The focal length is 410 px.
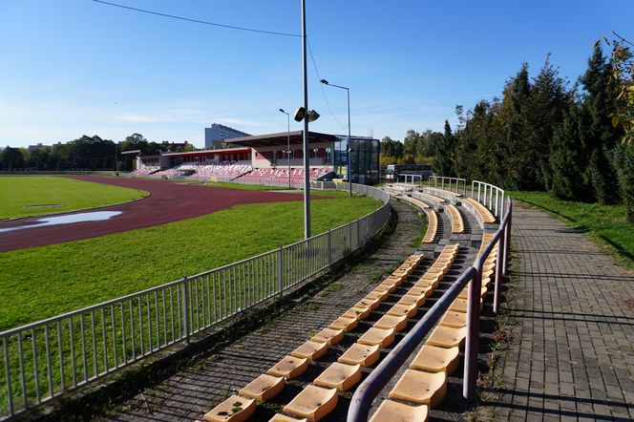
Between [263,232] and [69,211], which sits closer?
[263,232]

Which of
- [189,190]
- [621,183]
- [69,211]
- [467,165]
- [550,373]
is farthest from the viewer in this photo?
[189,190]

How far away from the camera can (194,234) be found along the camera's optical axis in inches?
680

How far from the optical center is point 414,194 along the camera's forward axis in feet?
98.1

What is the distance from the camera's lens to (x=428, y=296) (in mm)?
7750

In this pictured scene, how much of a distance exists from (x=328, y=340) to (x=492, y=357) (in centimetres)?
217

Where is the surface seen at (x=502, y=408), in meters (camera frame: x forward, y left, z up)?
(3.73, -1.68, -1.78)

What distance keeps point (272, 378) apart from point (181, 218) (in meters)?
20.1

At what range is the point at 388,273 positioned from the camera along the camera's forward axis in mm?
10586

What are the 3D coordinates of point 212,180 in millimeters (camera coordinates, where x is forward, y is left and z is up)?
(68562, 17363, 4995)

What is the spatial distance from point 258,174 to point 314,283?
59.1m

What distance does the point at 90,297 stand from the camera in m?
8.90

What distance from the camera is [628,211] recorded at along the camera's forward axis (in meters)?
14.7

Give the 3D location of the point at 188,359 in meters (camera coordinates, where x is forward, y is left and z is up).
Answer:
(6.08, 1.89, -2.19)

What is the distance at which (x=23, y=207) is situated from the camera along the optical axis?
28844mm

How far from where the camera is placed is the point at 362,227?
13.4 meters

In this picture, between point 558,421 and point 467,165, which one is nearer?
point 558,421

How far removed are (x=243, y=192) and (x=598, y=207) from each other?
105ft

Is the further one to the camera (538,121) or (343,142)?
(343,142)

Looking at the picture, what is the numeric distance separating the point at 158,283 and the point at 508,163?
27742 mm

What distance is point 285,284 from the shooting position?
9.07 meters

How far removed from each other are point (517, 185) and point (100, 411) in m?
31.1

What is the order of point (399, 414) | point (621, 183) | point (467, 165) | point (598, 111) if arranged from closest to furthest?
point (399, 414) < point (621, 183) < point (598, 111) < point (467, 165)
